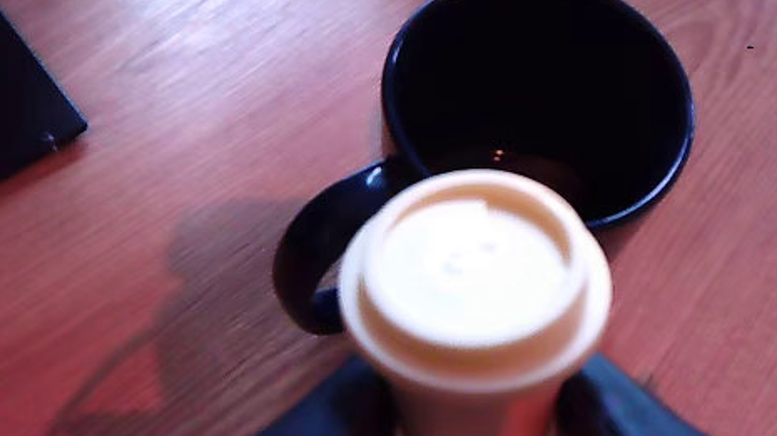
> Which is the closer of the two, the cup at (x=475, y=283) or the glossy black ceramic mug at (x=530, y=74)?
The cup
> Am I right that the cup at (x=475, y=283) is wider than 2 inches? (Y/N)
N
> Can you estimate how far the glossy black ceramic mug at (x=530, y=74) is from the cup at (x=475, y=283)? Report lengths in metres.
0.165 metres
